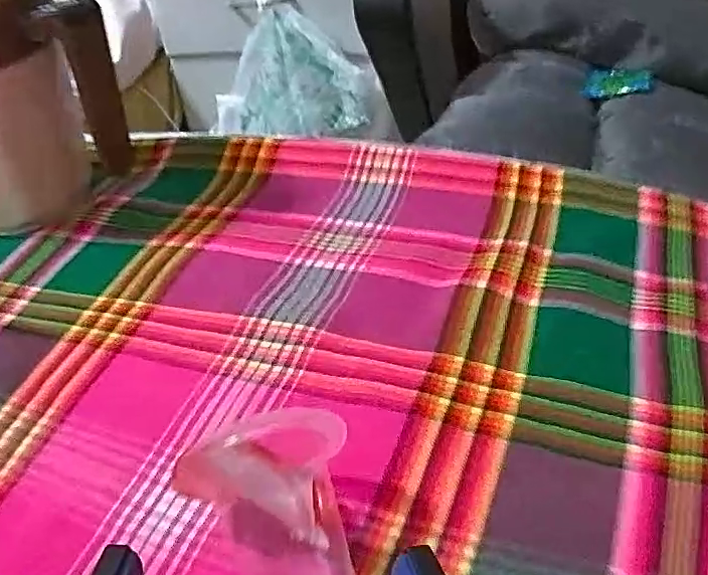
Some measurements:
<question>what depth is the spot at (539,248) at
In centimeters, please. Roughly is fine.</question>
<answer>25 cm</answer>
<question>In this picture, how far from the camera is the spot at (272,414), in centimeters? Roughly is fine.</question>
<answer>19 cm</answer>
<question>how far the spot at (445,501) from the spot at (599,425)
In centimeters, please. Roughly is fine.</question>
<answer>6 cm</answer>
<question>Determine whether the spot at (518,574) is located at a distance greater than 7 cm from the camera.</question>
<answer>yep</answer>
